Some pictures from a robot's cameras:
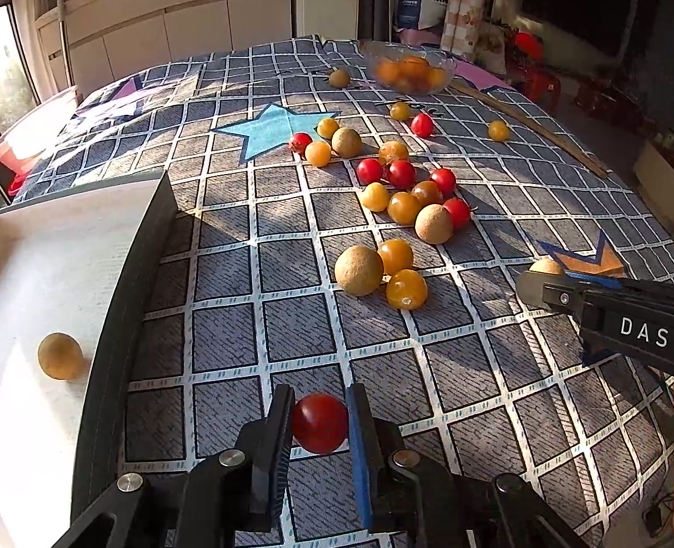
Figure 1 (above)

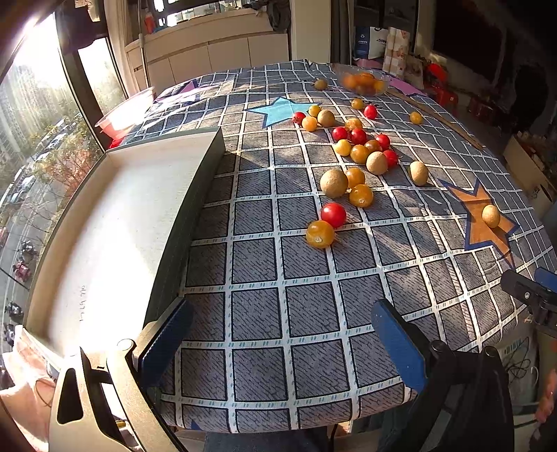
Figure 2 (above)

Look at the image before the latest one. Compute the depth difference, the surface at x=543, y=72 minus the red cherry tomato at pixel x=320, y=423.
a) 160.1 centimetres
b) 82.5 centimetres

a) 160.1 centimetres

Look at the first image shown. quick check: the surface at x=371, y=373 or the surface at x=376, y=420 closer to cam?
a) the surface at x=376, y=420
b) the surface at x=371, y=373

a) the surface at x=376, y=420

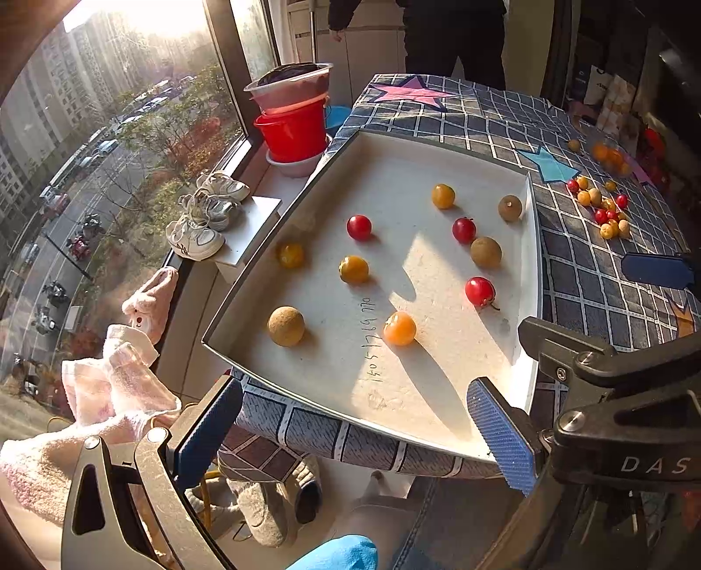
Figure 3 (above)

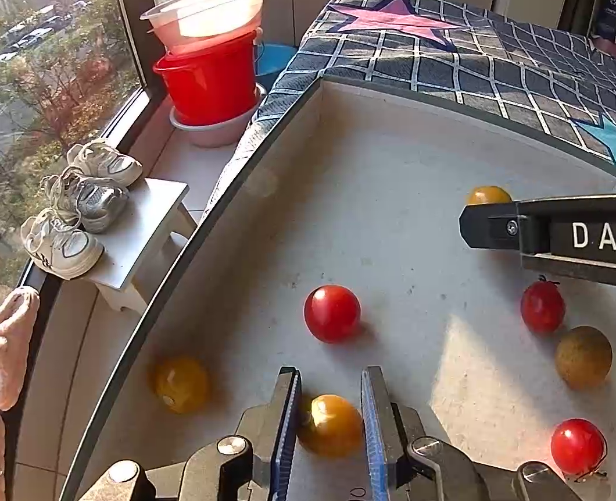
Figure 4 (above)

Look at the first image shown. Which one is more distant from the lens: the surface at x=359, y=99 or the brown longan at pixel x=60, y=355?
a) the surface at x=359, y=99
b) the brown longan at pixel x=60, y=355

a) the surface at x=359, y=99

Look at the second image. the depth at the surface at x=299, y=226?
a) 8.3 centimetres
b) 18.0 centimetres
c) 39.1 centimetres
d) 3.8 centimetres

b) 18.0 centimetres

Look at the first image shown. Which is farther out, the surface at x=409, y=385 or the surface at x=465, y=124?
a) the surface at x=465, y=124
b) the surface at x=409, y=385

a) the surface at x=465, y=124

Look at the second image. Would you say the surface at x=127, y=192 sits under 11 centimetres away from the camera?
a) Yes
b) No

b) No

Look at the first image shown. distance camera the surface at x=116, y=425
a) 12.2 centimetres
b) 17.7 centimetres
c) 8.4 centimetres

a) 12.2 centimetres

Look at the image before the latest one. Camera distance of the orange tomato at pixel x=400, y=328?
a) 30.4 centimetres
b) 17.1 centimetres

b) 17.1 centimetres

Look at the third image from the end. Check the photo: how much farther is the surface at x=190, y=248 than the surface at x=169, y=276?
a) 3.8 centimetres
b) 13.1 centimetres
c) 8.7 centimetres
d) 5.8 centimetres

a) 3.8 centimetres

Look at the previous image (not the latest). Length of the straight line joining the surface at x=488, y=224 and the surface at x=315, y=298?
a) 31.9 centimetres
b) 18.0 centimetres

b) 18.0 centimetres

